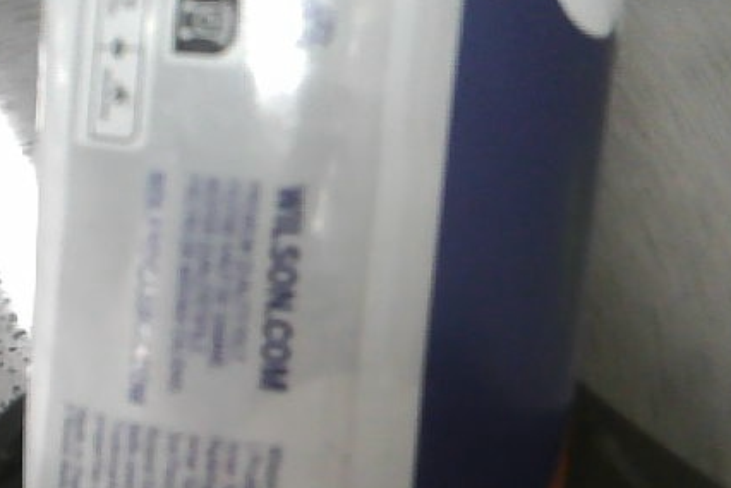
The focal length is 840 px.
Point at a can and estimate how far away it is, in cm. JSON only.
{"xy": [326, 48], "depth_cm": 8.4}
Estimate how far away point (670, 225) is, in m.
0.204
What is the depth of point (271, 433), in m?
0.087
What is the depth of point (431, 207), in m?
0.087
